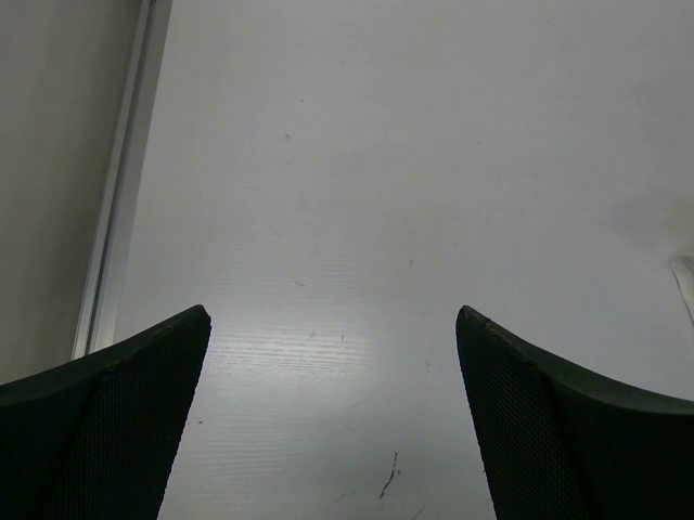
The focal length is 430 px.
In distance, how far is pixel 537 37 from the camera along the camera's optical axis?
52.2 cm

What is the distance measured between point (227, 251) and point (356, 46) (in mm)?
294

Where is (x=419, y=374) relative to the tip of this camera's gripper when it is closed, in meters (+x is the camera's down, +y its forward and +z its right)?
(0.087, 0.251, 0.074)

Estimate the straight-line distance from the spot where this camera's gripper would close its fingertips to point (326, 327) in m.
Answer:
0.266

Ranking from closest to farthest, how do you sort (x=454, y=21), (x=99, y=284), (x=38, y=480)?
(x=38, y=480), (x=99, y=284), (x=454, y=21)

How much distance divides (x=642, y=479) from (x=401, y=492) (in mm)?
358

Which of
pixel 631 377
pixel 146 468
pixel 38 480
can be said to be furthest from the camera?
pixel 631 377

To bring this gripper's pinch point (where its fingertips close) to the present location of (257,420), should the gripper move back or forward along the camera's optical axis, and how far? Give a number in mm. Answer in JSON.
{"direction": "forward", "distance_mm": 236}

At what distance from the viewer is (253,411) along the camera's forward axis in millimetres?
387

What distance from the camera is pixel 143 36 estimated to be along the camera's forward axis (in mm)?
531

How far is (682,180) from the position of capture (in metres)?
0.469

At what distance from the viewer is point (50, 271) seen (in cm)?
43.2

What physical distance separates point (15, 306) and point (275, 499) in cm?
31.7

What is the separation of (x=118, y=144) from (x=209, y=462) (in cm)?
35.8

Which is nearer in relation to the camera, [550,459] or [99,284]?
[550,459]

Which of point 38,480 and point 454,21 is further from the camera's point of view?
point 454,21

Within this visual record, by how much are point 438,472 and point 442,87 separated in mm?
412

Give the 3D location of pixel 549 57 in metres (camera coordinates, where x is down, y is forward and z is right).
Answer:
(-0.251, 0.513, 0.246)

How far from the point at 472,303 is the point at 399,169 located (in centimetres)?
16.2

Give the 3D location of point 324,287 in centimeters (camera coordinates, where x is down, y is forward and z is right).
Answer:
(2.3, 42.3, -2.2)

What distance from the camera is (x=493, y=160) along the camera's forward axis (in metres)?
0.469

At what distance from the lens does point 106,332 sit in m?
0.409

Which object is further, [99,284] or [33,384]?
[99,284]

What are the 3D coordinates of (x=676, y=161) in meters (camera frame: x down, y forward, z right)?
(-0.115, 0.475, 0.371)

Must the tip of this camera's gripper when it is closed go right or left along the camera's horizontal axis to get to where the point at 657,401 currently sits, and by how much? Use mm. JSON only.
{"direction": "right", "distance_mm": 56}

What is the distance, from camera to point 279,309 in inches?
16.33

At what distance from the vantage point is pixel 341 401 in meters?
0.392
